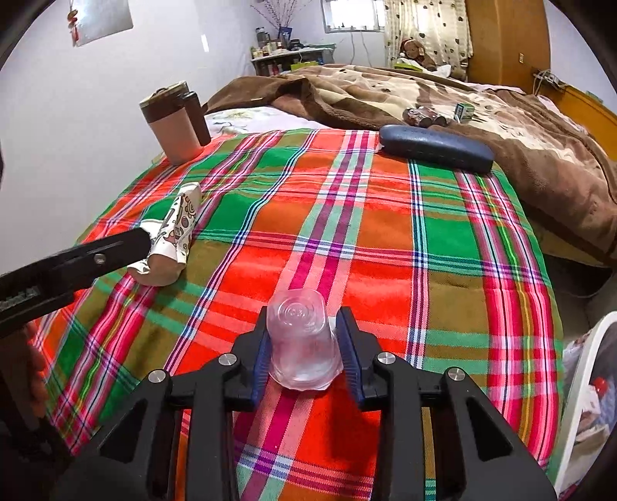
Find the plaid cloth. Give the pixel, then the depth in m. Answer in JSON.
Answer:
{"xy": [444, 247], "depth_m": 0.150}

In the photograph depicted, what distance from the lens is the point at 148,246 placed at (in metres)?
0.12

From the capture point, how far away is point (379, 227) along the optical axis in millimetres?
172

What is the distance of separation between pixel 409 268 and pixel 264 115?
659 mm

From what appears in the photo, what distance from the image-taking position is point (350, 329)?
0.316 ft

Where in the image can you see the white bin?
(579, 405)

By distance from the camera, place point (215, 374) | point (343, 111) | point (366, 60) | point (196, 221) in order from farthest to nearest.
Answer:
point (366, 60) > point (343, 111) > point (196, 221) > point (215, 374)

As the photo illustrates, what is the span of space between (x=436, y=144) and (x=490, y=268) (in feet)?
0.54

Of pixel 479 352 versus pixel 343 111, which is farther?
pixel 343 111

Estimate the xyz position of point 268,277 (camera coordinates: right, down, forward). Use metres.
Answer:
(-0.022, 0.014, 0.157)

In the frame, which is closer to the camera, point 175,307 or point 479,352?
point 479,352

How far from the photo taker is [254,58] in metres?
1.65

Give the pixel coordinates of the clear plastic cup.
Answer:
(303, 341)

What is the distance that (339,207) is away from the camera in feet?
0.64

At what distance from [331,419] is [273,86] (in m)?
0.89

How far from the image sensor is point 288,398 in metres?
0.11

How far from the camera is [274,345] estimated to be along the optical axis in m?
0.10

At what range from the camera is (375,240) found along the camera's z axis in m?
0.17

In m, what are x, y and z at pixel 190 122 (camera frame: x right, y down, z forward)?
(-0.178, -0.213, 0.304)

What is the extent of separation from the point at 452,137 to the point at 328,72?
121.5cm
